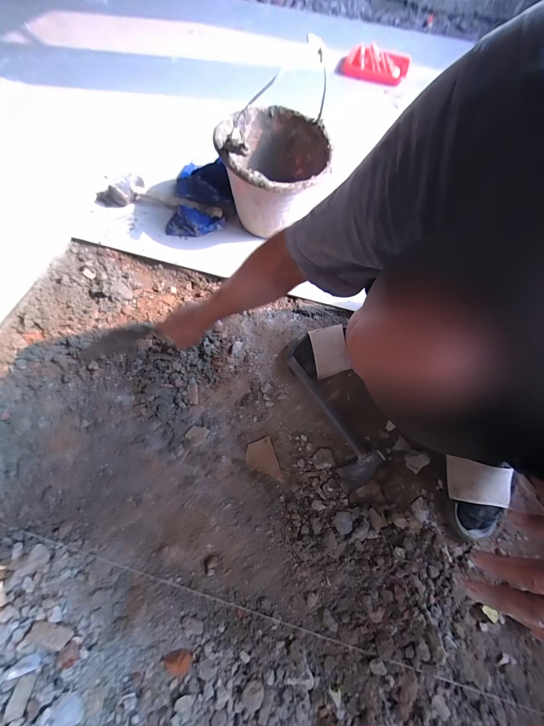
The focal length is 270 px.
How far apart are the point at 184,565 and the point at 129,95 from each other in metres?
1.493

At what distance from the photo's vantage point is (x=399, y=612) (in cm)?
42.0

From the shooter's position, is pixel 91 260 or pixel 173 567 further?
pixel 91 260

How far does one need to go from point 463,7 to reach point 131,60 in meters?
1.629

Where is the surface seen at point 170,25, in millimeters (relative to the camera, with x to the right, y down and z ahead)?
(-458, -1545, 1214)

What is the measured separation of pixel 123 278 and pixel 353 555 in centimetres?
78.6

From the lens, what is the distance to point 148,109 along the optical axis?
1.080m

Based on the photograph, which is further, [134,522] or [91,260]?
[91,260]

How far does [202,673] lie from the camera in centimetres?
41.1

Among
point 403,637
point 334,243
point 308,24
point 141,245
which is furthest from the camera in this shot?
point 308,24

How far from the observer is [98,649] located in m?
0.414

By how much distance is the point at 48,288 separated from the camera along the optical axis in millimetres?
678

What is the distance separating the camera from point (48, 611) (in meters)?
0.425

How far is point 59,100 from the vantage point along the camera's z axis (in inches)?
40.27

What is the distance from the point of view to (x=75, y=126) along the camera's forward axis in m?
1.102

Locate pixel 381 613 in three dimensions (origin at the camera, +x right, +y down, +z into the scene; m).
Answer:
(0.172, 0.386, 0.421)

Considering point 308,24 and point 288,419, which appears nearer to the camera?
point 288,419

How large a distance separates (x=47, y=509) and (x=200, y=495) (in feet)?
0.885

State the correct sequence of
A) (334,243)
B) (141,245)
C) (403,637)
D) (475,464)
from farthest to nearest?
(141,245) > (475,464) > (403,637) > (334,243)

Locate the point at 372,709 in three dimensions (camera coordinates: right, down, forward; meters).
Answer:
(0.148, 0.502, 0.398)

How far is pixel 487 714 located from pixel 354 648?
214 millimetres

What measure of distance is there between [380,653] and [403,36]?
89.56 inches

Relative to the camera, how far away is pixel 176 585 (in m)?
0.450
